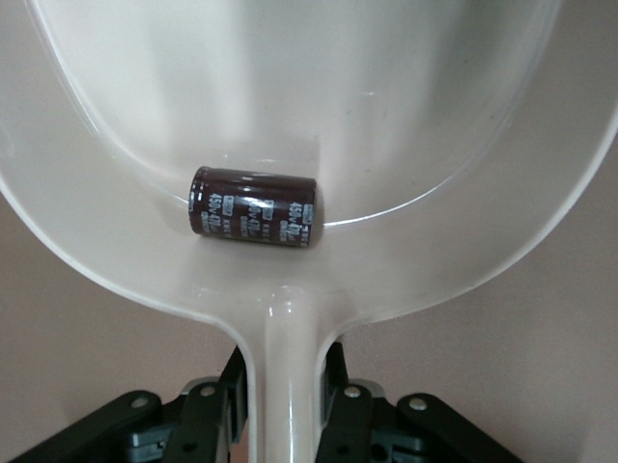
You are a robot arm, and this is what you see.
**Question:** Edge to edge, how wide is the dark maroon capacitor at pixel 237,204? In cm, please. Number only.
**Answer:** 3

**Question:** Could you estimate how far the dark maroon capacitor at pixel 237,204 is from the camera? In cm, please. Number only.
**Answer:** 17

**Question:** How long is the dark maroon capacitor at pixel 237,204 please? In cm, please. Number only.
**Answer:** 5

